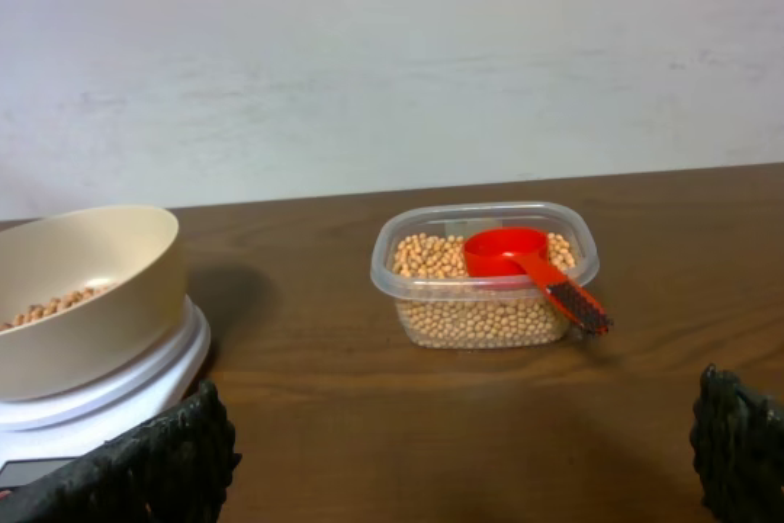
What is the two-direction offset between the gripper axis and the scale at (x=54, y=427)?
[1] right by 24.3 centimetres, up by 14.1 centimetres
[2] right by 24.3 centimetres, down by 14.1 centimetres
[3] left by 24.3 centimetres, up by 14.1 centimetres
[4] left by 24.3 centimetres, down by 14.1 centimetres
4

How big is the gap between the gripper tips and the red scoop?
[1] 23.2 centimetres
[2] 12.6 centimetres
1

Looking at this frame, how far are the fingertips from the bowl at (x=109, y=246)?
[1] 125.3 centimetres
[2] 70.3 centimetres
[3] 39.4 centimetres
3

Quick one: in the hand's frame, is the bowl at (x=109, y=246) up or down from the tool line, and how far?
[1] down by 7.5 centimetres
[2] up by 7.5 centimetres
1

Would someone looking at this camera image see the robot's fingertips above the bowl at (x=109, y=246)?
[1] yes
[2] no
2

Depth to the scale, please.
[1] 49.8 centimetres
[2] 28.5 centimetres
2

